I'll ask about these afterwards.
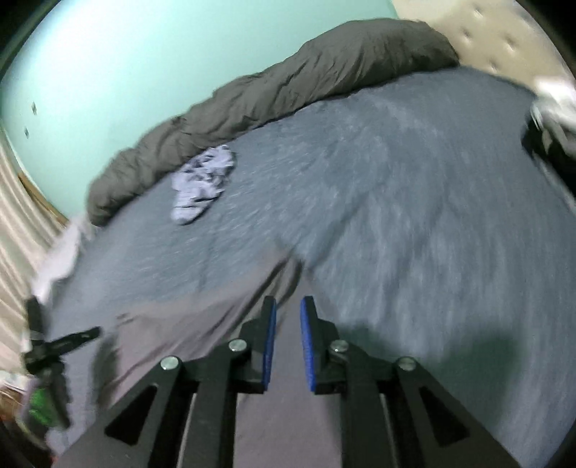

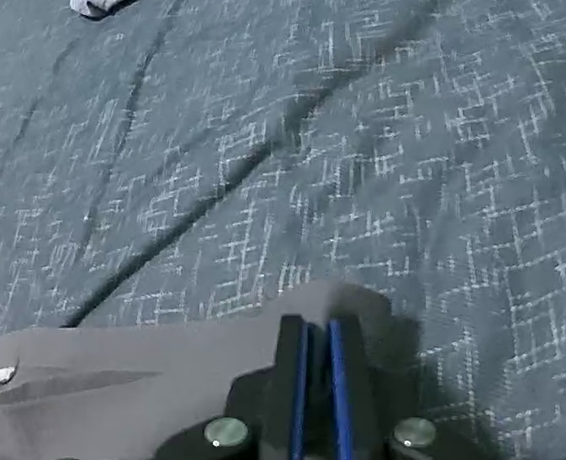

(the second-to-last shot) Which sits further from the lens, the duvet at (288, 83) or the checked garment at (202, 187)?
The duvet

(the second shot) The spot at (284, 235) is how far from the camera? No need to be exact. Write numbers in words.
Nineteen centimetres

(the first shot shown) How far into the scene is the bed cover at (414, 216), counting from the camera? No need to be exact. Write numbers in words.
Twenty-one centimetres

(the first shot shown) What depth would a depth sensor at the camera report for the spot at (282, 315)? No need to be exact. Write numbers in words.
Twenty-one centimetres

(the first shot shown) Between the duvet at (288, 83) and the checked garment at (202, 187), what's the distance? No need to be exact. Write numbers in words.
Forty-four centimetres

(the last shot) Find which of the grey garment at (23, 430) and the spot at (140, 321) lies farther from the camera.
The spot at (140, 321)

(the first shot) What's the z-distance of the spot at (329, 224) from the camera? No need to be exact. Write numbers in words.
Twenty-six centimetres

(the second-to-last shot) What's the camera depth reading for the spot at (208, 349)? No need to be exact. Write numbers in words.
Twenty-two centimetres

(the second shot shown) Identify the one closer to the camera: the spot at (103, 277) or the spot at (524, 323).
The spot at (524, 323)

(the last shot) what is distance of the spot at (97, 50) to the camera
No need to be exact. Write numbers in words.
Thirty-eight centimetres

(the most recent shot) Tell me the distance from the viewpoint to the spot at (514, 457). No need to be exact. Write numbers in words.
Twelve centimetres

